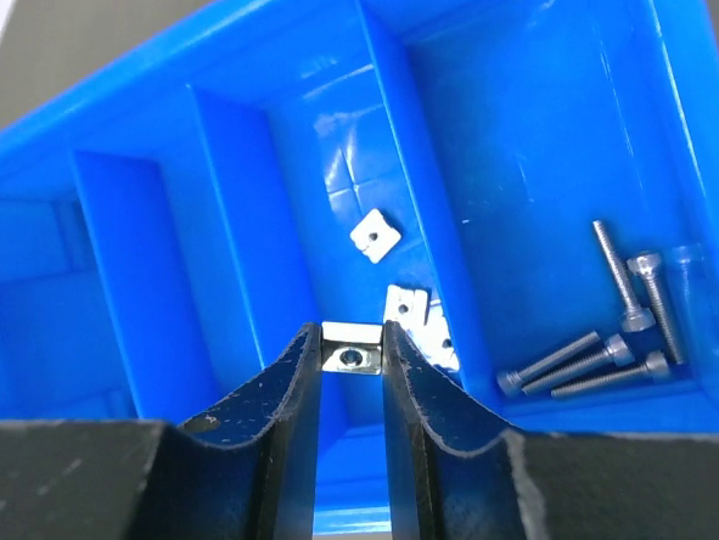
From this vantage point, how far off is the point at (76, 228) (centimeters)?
32.6 centimeters
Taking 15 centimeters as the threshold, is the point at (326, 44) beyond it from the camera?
yes
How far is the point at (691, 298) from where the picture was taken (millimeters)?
181 millimeters
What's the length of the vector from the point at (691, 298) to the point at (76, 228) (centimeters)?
35.6 centimeters
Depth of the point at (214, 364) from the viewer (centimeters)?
29.0 centimeters
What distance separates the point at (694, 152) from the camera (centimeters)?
13.8 centimeters
